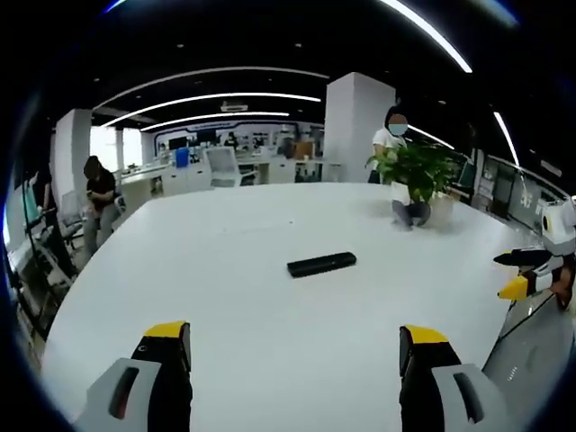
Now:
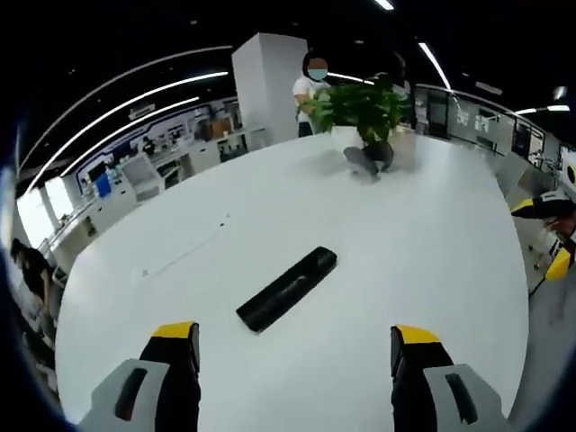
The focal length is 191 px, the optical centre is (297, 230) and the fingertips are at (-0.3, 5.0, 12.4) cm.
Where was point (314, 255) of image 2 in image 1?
[344, 254]
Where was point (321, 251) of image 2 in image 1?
[349, 254]
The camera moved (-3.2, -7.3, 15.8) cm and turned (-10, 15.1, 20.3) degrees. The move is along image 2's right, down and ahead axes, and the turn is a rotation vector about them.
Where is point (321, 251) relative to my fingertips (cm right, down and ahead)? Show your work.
In image 1: (349, 254)
Lens distortion: small
Corrected for the turn = (349, 254) rotated by (10, -15.1, -20.3) degrees = (297, 211)
Parallax in y = 211 − 251 = -40 px
Pixels from centre = 211 − 230 = -19 px
Depth = (focal length × move down − pixels from centre × move ahead) ÷ parallax = (191 × (-7.3) − (-19) × 15.8) ÷ (-40) = (-1394.3 − (-300.2)) ÷ (-40) = -1094.1 ÷ (-40) = 27.4 cm
Right of the camera = (x − centre x) × depth ÷ focal length = (321 − 297) × 27.4 ÷ 191 = 3.4 cm
Down from the camera = (y − centre y) × depth ÷ focal length = (251 − 230) × 27.4 ÷ 191 = 3.0 cm
Offset = (right, down, depth) − fingertips = (3.4, 3.0, 27.4) − (-0.3, 5.0, 12.4) = (3.7, -2.0, 15.0) cm
If I closed now, would that point be between the fingertips? no
